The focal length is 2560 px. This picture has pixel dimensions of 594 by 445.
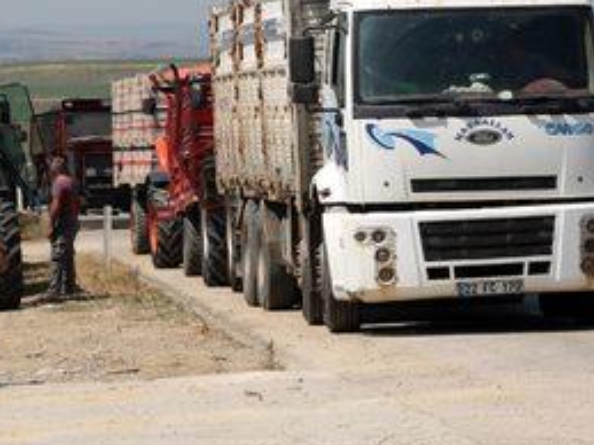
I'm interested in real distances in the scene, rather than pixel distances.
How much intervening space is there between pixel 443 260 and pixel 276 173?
3682 mm

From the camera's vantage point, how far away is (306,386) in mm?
16473

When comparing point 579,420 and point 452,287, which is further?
point 452,287

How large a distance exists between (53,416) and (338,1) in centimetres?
738

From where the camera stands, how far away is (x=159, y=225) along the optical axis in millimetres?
36384

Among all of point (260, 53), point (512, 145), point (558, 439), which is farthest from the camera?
point (260, 53)

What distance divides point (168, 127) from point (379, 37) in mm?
15537

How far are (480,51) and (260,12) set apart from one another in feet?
17.2

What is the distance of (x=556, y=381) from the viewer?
16922mm

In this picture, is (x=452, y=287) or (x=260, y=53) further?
(x=260, y=53)

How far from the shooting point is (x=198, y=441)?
13.8 meters

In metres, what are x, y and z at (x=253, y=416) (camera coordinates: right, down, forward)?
(-0.25, 1.12, 14.93)

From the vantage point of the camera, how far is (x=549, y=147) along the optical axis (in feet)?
68.5

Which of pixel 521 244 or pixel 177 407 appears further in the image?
pixel 521 244

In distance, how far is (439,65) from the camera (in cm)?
2094

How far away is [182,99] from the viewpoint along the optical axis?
113ft

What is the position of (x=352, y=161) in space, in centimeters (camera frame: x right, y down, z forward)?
(45, -50, 2090)

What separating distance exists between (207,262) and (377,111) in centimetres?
1069

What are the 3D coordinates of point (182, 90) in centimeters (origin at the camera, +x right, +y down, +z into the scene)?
(-156, -180, 3496)

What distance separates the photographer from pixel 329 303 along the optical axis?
21.7 metres

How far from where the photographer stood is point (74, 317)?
88.8ft

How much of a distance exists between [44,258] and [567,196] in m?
24.6

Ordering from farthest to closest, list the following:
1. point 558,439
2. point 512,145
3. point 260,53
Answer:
point 260,53 → point 512,145 → point 558,439
